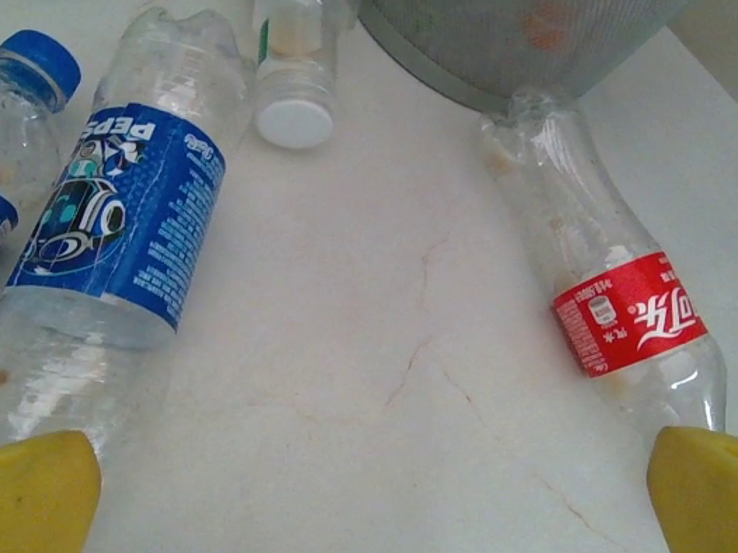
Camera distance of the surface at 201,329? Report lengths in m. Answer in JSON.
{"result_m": 0.239}
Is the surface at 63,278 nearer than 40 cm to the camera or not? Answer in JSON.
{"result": true}
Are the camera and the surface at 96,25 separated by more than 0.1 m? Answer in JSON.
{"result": true}
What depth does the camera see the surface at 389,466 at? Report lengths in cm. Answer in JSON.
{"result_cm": 24.6}
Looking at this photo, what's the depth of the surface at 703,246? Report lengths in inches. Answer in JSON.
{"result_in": 15.7}
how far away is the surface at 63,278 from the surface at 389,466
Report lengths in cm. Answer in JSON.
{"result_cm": 15.3}
